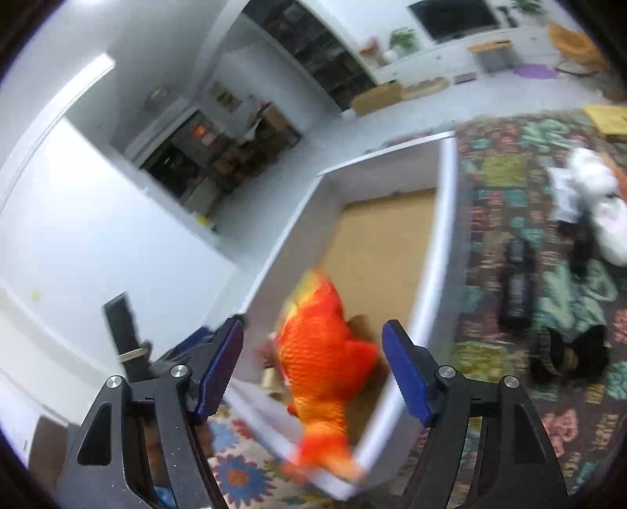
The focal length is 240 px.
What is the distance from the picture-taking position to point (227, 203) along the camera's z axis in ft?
13.38

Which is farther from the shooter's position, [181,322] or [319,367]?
[181,322]

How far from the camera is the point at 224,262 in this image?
2024 mm

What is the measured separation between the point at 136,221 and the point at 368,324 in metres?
1.89

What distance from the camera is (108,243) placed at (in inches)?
54.01

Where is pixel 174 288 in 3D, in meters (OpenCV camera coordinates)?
(-1.115, 0.240, 1.757)

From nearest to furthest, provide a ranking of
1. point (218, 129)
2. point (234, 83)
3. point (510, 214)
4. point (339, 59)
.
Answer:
point (510, 214), point (339, 59), point (234, 83), point (218, 129)

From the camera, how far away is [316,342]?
0.25 m

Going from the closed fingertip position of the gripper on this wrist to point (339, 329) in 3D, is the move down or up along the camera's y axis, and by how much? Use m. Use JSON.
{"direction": "down", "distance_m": 0.043}

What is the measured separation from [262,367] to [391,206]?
38.6 cm

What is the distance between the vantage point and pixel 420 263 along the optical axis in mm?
318

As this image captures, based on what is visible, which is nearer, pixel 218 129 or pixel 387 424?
pixel 387 424

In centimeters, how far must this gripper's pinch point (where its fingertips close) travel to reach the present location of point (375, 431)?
10.3

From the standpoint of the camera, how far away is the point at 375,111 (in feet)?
7.83

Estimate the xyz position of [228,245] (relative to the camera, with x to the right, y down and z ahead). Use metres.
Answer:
(-0.951, -0.162, 2.719)

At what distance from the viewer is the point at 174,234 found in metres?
1.73

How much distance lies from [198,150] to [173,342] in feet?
12.03

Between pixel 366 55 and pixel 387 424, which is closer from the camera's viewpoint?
pixel 387 424

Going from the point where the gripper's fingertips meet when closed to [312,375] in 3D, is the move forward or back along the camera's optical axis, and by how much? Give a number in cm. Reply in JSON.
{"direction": "forward", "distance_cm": 10.5}

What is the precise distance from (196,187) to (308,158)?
2.49 m

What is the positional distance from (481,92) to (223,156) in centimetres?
401.1

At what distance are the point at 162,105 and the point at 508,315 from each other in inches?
192.08

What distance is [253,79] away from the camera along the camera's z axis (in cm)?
311.0

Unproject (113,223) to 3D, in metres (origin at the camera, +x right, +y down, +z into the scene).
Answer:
(-1.502, -0.276, 1.380)

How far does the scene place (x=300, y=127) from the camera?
3706mm

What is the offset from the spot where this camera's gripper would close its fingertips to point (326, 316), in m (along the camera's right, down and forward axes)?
(0.018, 0.029, 0.145)

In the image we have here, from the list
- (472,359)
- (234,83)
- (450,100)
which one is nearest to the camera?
(472,359)
